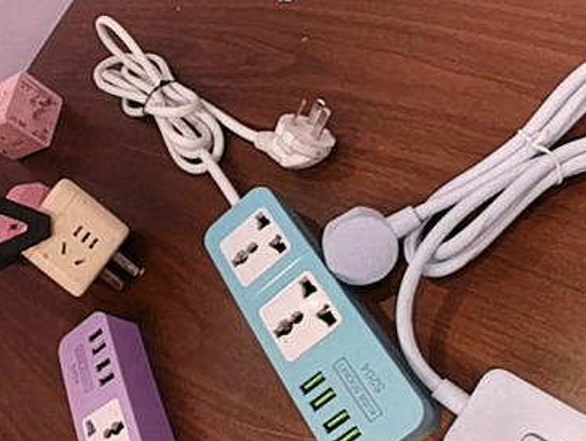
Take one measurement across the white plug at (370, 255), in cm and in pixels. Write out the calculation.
True size ≈ 3.7 cm
Opposite edges: (370, 207), (370, 283)
Apparent size = 283 - 207 = 76 px
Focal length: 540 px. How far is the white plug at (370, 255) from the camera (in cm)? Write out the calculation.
Depth = focal length · true size / apparent size = 540 · 3.7 / 76 = 26.3 cm
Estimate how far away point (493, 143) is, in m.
0.276
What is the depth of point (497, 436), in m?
0.197
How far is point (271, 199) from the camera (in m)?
0.295
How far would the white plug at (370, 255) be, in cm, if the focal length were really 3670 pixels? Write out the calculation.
Depth = focal length · true size / apparent size = 3670 · 3.7 / 76 = 178.7 cm
